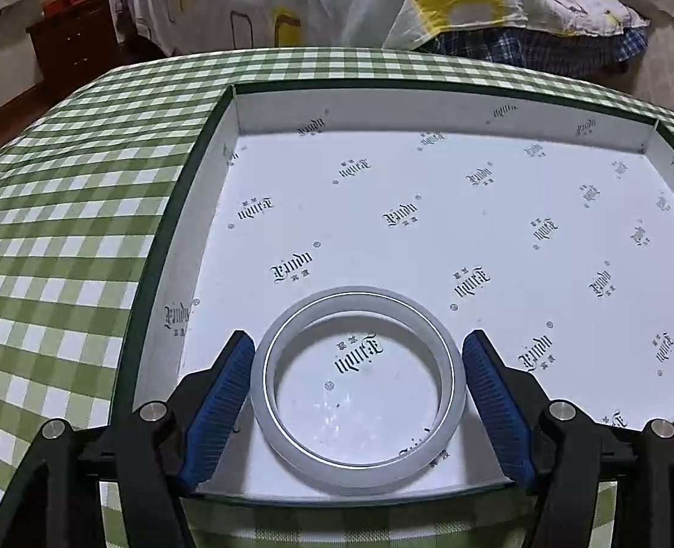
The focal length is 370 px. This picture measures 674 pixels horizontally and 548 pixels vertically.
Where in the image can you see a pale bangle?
[358,457]

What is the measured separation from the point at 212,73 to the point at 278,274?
0.29 metres

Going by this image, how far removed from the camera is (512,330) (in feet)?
0.46

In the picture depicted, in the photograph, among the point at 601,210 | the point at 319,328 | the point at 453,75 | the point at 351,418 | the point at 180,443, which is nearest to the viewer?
the point at 180,443

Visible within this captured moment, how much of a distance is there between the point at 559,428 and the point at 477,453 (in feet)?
0.18

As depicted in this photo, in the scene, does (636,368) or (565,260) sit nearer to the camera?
(636,368)

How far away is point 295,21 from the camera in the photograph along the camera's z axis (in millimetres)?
481

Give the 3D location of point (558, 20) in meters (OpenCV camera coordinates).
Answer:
(0.451, -0.514, 0.527)

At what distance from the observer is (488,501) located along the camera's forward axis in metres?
0.10

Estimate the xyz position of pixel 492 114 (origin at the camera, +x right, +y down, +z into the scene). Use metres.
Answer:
(0.101, -0.104, 0.212)

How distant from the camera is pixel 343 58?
0.34 meters

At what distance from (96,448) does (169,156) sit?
0.644 ft

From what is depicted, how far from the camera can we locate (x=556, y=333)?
0.447ft

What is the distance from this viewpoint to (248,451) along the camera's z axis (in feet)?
0.37

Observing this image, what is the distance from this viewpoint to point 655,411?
0.11m

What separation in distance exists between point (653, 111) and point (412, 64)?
349 mm

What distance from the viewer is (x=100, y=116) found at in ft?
0.95

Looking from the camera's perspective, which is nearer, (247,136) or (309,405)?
(309,405)

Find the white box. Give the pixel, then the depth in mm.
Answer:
[480, 216], 177 mm
